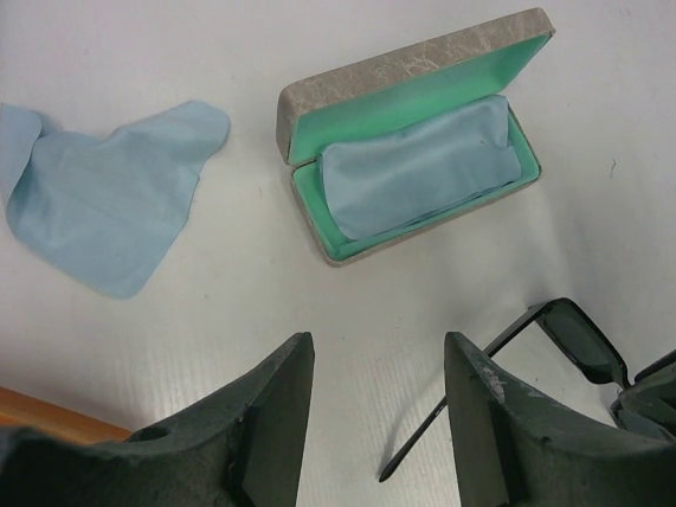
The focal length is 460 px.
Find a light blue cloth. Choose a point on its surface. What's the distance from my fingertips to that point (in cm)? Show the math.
Where the fingertips would meet: at (376, 343), depth ~ 14.9 cm
Light blue cloth: at (98, 206), depth ~ 25.4 cm
Ahead = object depth - fingertip depth = 25.4 - 14.9 = 10.5 cm
Right of the fingertips ~ -15.6 cm
Down from the fingertips ~ -6.2 cm
Distance = sqrt(ahead**2 + right**2 + down**2) = sqrt(10.5**2 + (-15.6)**2 + (-6.2)**2) = 19.8 cm
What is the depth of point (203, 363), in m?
0.26
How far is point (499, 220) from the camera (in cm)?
31.8
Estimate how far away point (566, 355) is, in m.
0.31
